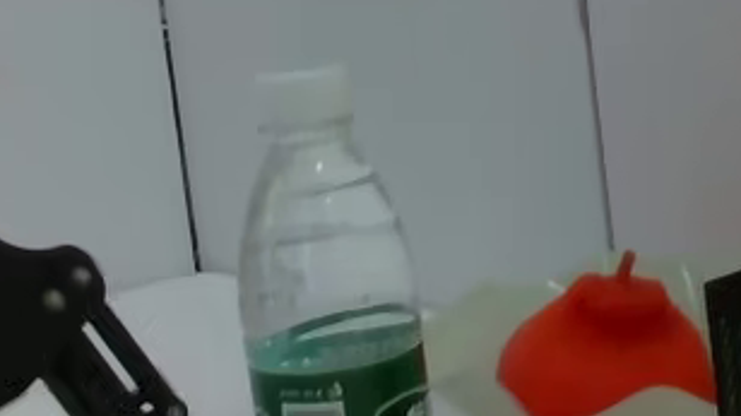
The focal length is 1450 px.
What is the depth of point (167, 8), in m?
1.022
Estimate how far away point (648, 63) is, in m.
0.701
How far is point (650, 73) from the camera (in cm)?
70.0
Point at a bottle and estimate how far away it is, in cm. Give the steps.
Pixel: (338, 366)
Endpoints: (247, 353), (421, 331)
Apparent size = sqrt((421 - 247)^2 + (353 - 331)^2) = 175 px
True size: about 5.8 cm
Distance = focal length * true size / apparent size = 1450 * 5.8 / 175 = 48.1 cm
